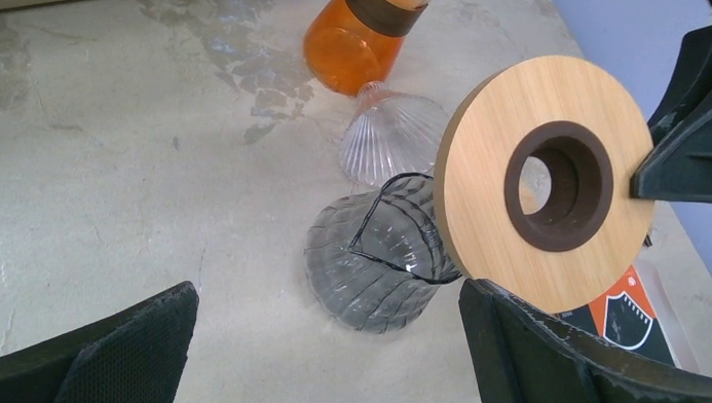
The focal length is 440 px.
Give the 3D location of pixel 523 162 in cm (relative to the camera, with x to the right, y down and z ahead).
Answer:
(7.5, -1.7, 19.7)

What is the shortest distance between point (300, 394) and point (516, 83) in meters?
0.24

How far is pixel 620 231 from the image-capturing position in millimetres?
215

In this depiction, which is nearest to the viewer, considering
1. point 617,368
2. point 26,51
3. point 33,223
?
point 617,368

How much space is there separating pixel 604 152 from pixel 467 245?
3.31 inches

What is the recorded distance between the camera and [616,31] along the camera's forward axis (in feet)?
2.30

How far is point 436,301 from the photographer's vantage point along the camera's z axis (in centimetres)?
37.7

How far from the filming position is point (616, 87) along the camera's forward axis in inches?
8.33

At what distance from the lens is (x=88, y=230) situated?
11.07 inches

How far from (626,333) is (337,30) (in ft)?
1.22

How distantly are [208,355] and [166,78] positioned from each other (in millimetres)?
215

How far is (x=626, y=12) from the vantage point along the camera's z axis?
68.6 cm

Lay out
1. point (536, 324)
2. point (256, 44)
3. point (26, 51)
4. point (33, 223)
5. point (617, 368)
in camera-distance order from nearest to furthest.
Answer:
point (617, 368), point (536, 324), point (33, 223), point (26, 51), point (256, 44)

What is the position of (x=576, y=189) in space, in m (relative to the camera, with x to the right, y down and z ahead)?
(0.111, -0.006, 0.220)

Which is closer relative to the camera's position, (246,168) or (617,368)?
(617,368)

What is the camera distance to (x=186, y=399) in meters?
0.27

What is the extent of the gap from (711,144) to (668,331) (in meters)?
0.27

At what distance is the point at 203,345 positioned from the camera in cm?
28.3

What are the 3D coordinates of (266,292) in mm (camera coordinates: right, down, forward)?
(-64, 65, 316)

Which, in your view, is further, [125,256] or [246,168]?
[246,168]

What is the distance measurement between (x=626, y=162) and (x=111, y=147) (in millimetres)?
319

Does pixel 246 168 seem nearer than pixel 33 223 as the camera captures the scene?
No

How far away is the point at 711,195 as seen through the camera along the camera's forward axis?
224mm
